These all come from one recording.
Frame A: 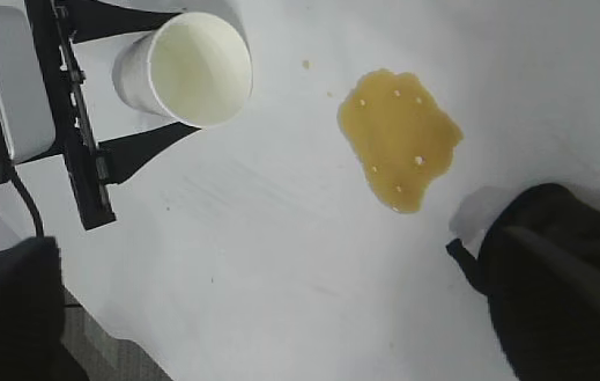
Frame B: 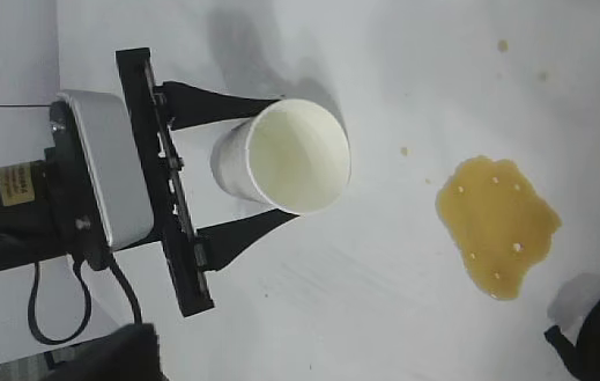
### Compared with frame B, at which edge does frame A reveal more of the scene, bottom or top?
bottom

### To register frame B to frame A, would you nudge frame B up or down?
up

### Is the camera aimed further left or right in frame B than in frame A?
left

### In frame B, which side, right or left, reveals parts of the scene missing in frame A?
left

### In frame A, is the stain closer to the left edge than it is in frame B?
yes

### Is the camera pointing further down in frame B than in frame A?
no

